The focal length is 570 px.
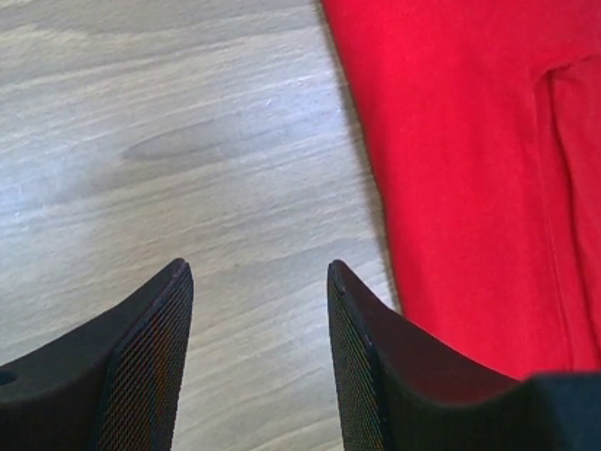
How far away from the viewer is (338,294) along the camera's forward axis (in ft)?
0.389

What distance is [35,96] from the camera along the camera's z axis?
0.831 feet

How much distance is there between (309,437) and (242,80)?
0.188 meters

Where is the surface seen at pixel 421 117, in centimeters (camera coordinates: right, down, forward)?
(6.4, -5.8, 30.3)

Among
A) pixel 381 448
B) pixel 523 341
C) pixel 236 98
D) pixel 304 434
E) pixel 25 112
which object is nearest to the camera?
pixel 381 448

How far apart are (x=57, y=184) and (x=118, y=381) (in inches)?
8.00

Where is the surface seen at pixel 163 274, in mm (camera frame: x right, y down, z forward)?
(-32, 11, 132)

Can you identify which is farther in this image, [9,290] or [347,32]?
[347,32]

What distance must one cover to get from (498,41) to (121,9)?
200 mm

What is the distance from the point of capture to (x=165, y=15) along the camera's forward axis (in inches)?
10.53

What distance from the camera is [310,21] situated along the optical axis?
0.947 feet

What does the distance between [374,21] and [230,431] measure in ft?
0.729

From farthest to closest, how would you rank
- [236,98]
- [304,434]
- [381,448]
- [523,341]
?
[523,341] → [304,434] → [236,98] → [381,448]

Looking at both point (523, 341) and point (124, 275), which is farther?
point (523, 341)

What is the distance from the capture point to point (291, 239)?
0.964ft

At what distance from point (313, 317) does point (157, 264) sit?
0.085 metres

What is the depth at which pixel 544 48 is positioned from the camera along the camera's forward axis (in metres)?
0.320

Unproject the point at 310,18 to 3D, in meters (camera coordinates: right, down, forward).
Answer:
(0.005, -0.107, 0.289)

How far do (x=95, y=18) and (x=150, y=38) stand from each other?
1.05 inches

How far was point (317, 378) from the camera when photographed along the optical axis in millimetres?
304

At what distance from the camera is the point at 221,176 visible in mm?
281

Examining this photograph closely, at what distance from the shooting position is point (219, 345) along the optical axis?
28.7 cm
